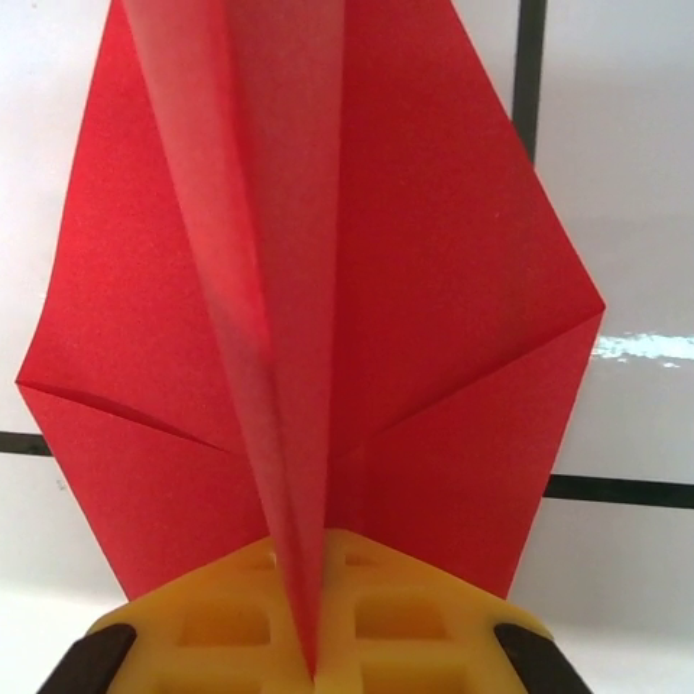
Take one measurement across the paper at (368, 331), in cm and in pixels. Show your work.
Real span ≈ 8.7 cm
Endpoints: (57, 254), (577, 383)
Span in pixels = √((577 - 57)² + (383 - 254)²) = 536 px
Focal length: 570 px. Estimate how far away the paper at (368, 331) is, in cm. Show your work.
Distance from the camera = focal length · real span / span in pixels = 570 · 8.7 / 536 = 9.3 cm
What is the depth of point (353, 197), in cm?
8.6
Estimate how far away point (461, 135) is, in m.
0.084
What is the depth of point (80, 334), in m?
0.098
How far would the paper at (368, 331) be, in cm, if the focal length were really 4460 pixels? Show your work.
Distance from the camera = focal length · real span / span in pixels = 4460 · 8.7 / 536 = 72.4 cm
